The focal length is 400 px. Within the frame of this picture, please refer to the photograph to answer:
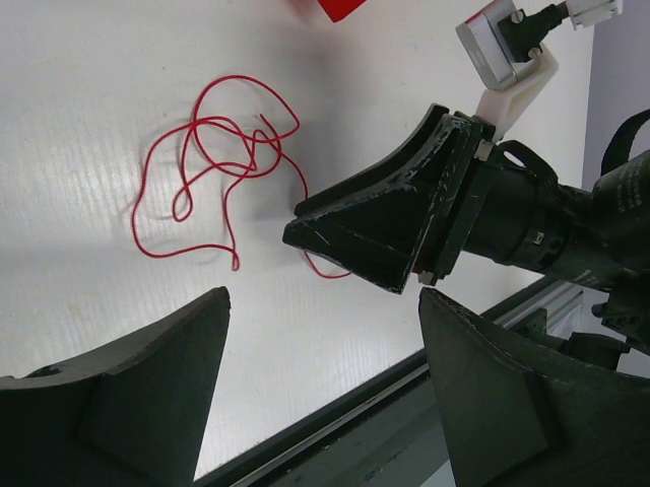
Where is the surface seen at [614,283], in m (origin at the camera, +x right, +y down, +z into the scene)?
(0.169, 0.016, 0.226)

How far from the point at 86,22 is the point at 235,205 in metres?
0.120

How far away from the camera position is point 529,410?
2.71 inches

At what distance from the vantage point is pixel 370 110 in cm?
32.0

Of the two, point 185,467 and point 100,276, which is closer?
point 185,467

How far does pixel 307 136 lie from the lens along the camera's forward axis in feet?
0.933

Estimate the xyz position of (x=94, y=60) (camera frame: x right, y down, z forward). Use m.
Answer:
(-0.113, -0.097, 0.194)

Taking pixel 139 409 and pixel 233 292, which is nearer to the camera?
pixel 139 409

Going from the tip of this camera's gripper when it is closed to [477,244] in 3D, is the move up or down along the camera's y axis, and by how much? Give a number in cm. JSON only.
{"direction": "up", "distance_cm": 2.3}

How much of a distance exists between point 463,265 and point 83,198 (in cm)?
38.7

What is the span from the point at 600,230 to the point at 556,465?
0.178m

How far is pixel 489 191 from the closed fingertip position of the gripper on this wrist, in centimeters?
12.5

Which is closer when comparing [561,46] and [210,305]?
[210,305]

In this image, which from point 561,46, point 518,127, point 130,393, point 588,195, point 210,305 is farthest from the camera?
point 561,46

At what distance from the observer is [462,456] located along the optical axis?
10.4 cm

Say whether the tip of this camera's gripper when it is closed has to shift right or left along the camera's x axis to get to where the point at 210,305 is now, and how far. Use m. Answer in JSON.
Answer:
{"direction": "left", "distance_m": 0.034}

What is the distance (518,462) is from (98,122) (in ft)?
0.735

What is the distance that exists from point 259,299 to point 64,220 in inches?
5.04

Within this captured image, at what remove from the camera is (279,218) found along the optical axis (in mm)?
281

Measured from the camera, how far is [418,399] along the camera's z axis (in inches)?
16.87

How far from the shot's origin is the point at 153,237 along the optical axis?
8.93 inches

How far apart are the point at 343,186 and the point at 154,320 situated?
0.453 ft

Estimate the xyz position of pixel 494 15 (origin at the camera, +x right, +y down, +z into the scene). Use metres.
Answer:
(0.081, -0.114, 0.185)

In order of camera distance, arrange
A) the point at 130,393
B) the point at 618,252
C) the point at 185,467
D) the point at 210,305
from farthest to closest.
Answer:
the point at 618,252, the point at 210,305, the point at 185,467, the point at 130,393

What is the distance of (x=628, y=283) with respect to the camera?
225mm

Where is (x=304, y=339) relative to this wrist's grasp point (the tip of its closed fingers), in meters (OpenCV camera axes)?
(-0.014, 0.050, 0.164)

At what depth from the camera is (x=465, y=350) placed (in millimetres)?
101
